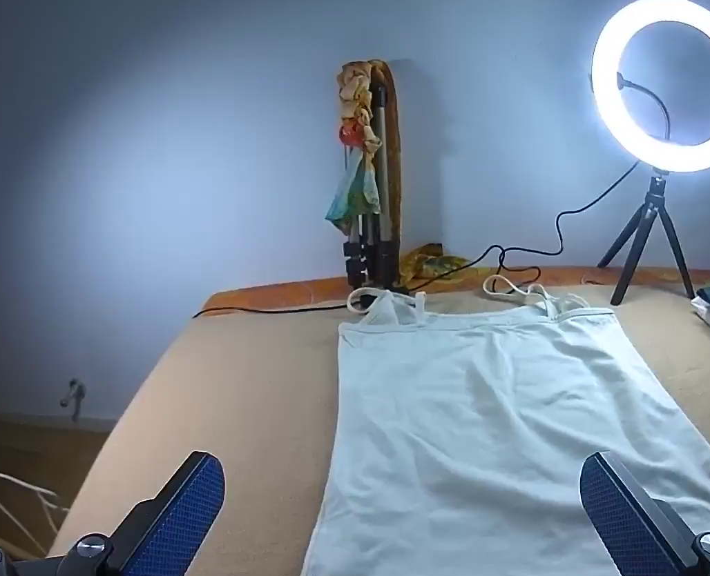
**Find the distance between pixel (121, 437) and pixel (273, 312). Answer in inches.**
10.5 in or so.

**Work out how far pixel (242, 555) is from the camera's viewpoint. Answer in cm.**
The camera is 23.9 cm from pixel (242, 555).

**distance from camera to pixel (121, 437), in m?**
Its depth is about 0.354 m.

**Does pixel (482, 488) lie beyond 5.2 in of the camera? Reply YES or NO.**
YES

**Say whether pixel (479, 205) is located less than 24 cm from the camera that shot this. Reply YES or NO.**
NO

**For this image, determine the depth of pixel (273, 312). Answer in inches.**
Close to 22.3 in.

